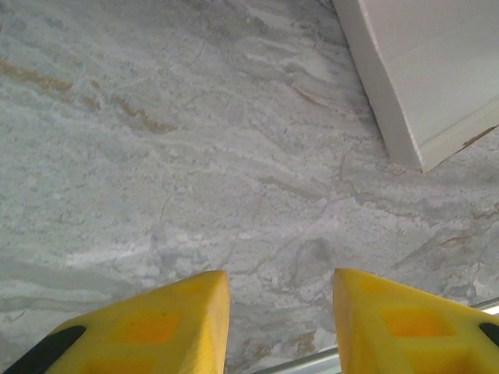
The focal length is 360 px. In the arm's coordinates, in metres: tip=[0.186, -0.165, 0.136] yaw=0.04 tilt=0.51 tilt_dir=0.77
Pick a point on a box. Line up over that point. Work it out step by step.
Box: pixel (464, 42)
Spot straight below the gripper: (196, 191)
Offset right in the picture ≈ 0.199 m
Offset up in the picture ≈ 0.096 m
Picture right, in the arm's axes = (cos(yaw), sin(yaw)) = (cos(0.04), sin(0.04)) = (0.999, 0.040)
Picture up, in the arm's axes = (-sin(yaw), cos(yaw)) = (-0.040, 0.999)
Move = offset right × picture right + offset up × picture up = 0.199 × (0.999, 0.040) + 0.096 × (-0.040, 0.999) = (0.195, 0.104) m
New position = tip + move = (0.186, -0.165) + (0.195, 0.104) = (0.381, -0.061) m
Length of the move = √(0.195² + 0.104²) = 0.221 m
Lined up before the move (within 0.02 m)? 0.221 ≥ 0.02, so no
